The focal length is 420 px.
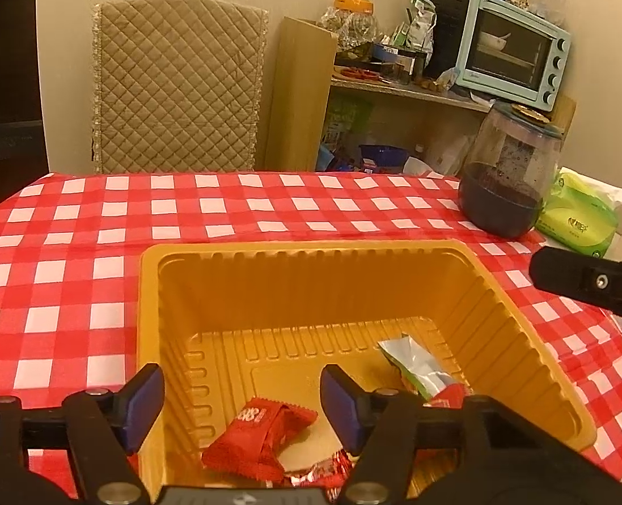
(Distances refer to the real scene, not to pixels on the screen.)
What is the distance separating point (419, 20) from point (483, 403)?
1.28m

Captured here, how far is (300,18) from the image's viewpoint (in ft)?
3.67

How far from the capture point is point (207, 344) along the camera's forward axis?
0.980ft

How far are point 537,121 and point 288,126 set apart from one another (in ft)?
2.55

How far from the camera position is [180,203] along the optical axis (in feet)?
1.48

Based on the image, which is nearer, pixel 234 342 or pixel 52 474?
pixel 52 474

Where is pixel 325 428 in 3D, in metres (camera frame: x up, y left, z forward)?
(-0.114, -0.012, 0.260)

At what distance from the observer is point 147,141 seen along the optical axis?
98.7 cm

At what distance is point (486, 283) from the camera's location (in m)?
0.32

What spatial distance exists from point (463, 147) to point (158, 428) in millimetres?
1275

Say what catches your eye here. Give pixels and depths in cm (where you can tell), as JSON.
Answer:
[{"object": "green tissue pack", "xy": [578, 220], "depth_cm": 55.4}, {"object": "silver-green packet", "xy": [413, 364], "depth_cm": 28.8}, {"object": "toaster oven", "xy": [515, 47], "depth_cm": 109.1}, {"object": "quilted chair", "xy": [178, 87], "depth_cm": 94.7}, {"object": "dark glass jar", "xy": [510, 177]}, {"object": "red snack packet", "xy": [260, 435], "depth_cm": 21.7}]

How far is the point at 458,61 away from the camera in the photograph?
1054 mm

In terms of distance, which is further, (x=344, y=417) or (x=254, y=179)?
(x=254, y=179)

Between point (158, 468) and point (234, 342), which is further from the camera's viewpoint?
point (234, 342)

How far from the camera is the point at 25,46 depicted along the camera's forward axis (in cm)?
202.4

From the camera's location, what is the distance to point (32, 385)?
23.0cm

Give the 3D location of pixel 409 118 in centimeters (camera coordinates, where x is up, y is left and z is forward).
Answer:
(47.0, -35.7, 142.3)

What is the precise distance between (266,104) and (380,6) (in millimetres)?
500
